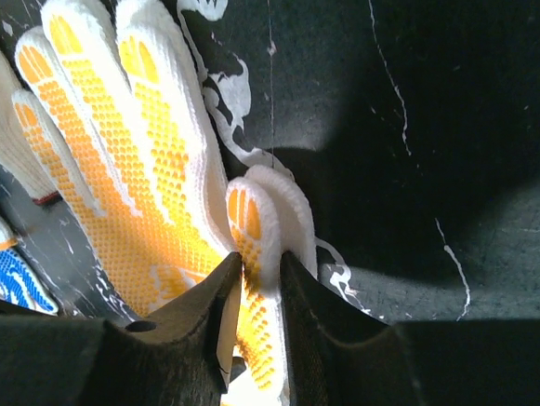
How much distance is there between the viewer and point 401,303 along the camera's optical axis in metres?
0.137

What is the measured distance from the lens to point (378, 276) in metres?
0.135

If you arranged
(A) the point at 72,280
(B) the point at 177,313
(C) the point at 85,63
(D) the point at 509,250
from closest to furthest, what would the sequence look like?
(B) the point at 177,313, (D) the point at 509,250, (C) the point at 85,63, (A) the point at 72,280

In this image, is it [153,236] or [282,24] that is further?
[153,236]

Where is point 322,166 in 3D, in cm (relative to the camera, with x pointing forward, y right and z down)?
(12.0, 1.7, -1.2)

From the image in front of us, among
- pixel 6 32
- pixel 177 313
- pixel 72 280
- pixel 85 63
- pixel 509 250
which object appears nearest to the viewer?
pixel 177 313

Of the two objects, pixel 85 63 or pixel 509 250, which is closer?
pixel 509 250

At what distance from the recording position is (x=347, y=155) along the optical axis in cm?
11.3

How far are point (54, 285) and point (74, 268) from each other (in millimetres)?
93

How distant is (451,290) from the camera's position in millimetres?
122

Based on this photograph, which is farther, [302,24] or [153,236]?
[153,236]

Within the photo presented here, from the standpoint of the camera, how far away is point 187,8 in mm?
113

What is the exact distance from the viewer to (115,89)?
13.1cm

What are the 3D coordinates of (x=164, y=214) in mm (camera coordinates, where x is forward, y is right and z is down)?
(155, -45, 5)

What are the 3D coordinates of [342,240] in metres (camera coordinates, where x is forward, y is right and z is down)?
(0.135, 0.027, 0.014)

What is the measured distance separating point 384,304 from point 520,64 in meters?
0.094

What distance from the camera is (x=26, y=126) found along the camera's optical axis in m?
0.170

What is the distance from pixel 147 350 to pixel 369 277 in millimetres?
110

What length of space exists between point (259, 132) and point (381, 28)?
5.1 centimetres

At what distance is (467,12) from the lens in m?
0.079

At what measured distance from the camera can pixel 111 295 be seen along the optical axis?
0.303 meters

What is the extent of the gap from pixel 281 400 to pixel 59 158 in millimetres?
167
